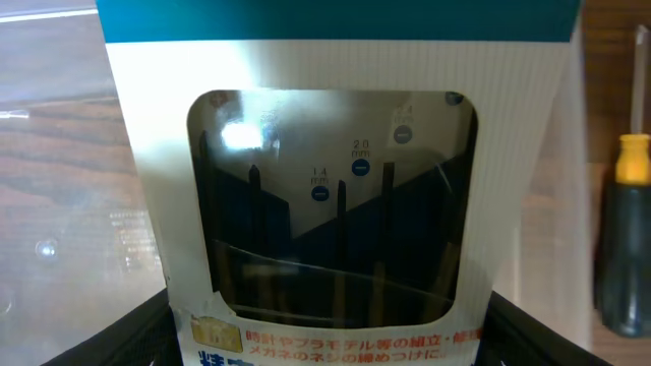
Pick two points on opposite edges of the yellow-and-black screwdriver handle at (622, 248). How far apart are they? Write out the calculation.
Real size ≈ 9.8 cm
Edges: (622, 135), (622, 336)
Size in the image = 336 - 135 = 201 px
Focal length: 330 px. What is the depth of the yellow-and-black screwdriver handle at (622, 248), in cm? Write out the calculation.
Distance from the camera = focal length × real size / size in the image = 330 × 9.8 / 201 = 16.1 cm
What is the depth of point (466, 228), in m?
0.064
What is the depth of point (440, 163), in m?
0.063
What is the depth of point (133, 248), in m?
0.183
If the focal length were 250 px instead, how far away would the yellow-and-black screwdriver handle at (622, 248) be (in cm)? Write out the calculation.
Distance from the camera = focal length × real size / size in the image = 250 × 9.8 / 201 = 12.2 cm
